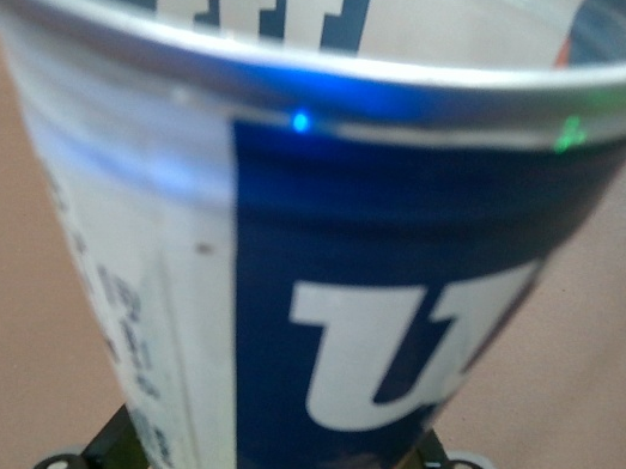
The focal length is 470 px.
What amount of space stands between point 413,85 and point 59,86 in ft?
0.137

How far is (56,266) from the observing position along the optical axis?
26.1 cm

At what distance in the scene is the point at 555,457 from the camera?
0.230 meters

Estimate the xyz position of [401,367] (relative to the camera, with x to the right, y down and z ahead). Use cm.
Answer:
(1.2, 1.8, 6.0)

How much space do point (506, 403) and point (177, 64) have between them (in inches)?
10.06

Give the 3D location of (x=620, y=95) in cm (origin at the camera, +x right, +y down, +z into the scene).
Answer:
(6.8, -3.1, 10.4)

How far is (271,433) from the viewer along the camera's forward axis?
0.202 ft

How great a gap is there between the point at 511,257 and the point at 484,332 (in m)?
0.016

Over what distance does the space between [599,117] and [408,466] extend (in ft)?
0.327

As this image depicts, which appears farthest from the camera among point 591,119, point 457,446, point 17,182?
point 17,182

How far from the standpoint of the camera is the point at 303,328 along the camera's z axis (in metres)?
0.054

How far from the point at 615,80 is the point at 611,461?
219 millimetres

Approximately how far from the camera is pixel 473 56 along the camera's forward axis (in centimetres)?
15.5

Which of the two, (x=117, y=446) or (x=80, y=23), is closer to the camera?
(x=80, y=23)

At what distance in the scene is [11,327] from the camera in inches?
9.02

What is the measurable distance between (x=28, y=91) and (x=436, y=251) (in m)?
0.057

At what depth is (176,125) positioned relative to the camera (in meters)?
0.050

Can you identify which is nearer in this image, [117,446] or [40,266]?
[117,446]

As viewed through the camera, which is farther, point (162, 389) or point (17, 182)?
point (17, 182)

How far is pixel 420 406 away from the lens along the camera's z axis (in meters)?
0.072

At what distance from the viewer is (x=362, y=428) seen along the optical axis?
0.213ft

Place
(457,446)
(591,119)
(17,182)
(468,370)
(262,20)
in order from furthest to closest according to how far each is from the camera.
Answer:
(17,182), (468,370), (457,446), (262,20), (591,119)

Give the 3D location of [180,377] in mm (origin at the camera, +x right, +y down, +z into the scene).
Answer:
(-17, 19, 59)
